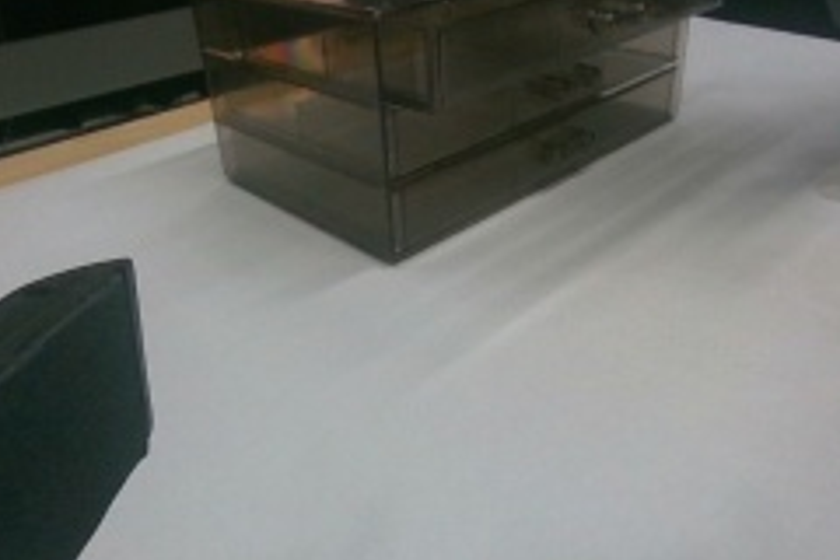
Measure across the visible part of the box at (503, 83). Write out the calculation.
Real span: about 26.3 cm
Opposite edges: (216, 131), (682, 54)
Span in pixels = sqrt((682 - 216)^2 + (131 - 54)^2) = 472 px
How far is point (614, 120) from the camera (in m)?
0.414
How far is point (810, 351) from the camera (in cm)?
26.8
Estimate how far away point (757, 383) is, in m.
0.254
